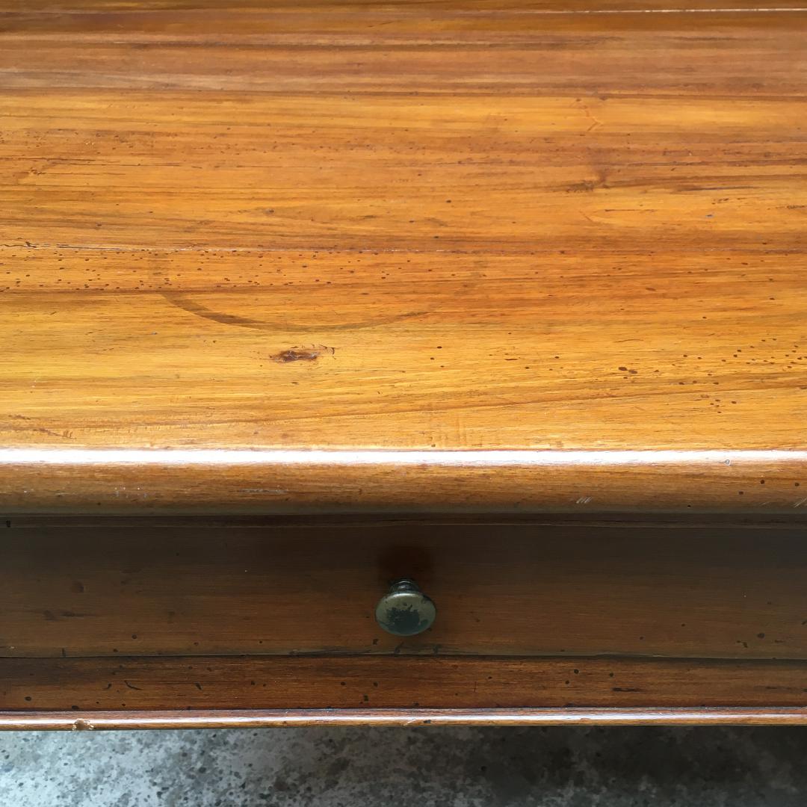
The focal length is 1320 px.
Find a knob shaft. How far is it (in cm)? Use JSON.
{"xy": [405, 609], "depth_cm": 60.4}
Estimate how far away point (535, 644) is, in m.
0.633
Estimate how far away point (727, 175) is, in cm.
75.3
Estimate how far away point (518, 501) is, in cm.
55.4
